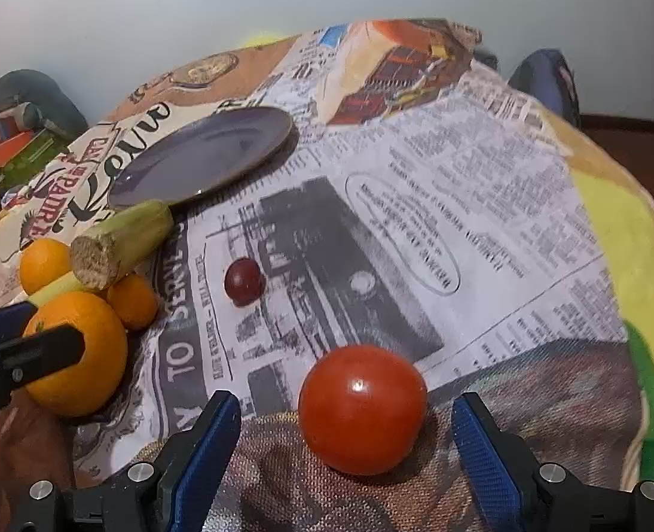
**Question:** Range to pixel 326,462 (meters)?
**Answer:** It's about 0.118 meters away.

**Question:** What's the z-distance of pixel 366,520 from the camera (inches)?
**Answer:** Estimated at 4.2 inches.

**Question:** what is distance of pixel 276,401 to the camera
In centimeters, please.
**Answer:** 15.4 centimeters, roughly.

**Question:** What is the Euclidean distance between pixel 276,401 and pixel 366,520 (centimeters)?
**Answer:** roughly 6.6 centimeters

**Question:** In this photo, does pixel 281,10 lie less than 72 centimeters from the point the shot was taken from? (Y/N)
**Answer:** N.

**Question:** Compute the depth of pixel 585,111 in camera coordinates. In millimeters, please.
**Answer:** It's about 1313 millimeters away.

